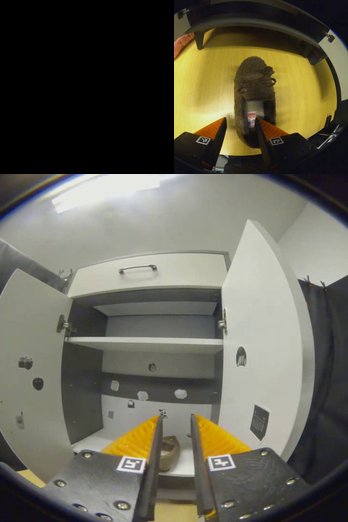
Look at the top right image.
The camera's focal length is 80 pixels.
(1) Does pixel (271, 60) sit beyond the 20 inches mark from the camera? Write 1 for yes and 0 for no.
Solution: 0
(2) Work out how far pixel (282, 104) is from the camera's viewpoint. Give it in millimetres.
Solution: 209 millimetres
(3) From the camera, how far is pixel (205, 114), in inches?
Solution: 6.0 inches
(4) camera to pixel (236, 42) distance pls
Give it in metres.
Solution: 0.237 metres
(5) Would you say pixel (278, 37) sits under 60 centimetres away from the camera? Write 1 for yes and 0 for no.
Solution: 1
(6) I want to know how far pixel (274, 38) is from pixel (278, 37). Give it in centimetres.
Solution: 3.3 centimetres
